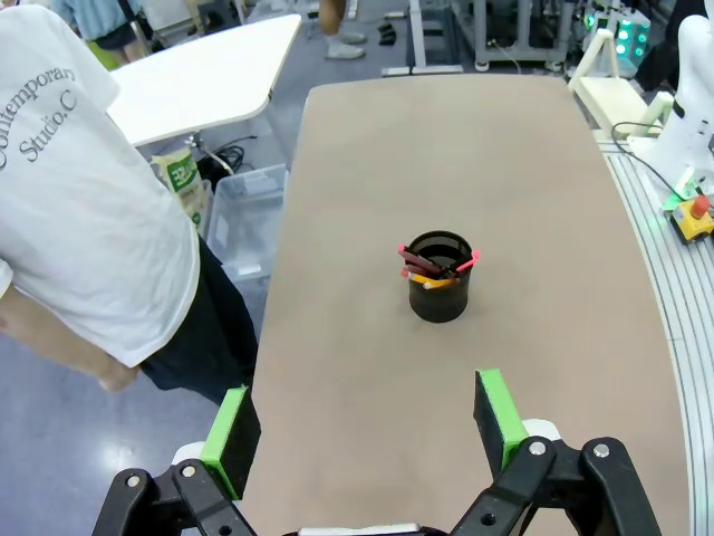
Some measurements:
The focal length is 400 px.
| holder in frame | yes |
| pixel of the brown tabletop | (367, 380) |
